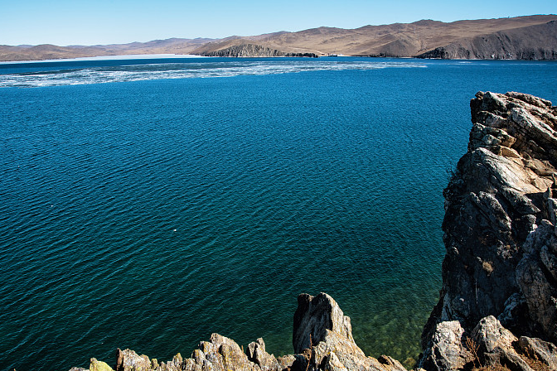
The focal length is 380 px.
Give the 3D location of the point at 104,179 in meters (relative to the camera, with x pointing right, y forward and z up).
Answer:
(-25.49, 53.87, 0.88)

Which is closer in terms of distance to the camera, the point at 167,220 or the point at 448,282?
the point at 448,282

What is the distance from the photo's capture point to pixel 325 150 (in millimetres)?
68080

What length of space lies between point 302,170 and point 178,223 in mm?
23230

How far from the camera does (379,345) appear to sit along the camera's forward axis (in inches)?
1102

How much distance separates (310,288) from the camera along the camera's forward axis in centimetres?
3317

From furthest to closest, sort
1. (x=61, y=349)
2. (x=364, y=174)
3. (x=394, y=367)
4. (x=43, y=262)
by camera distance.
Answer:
(x=364, y=174) → (x=43, y=262) → (x=61, y=349) → (x=394, y=367)

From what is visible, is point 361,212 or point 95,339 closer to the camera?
point 95,339

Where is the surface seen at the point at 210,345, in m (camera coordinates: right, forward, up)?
(-3.36, 18.34, -7.96)

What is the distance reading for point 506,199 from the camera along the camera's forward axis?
24.0 metres

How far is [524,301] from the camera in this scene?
65.3 ft

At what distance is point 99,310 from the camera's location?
96.9ft

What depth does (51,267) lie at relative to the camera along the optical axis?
111ft

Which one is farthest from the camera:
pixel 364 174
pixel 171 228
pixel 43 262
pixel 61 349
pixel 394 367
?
pixel 364 174

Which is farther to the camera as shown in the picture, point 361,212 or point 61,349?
point 361,212

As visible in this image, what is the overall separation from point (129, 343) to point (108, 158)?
43636 millimetres

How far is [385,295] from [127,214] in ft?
98.1

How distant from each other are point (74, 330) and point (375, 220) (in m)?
32.1

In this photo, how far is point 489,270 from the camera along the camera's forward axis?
23.8 m

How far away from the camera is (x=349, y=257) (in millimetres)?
37484

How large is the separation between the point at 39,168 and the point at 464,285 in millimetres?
60422

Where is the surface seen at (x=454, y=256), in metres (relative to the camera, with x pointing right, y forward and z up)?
(12.50, 27.31, -5.07)

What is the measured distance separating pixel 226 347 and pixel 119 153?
55.5m
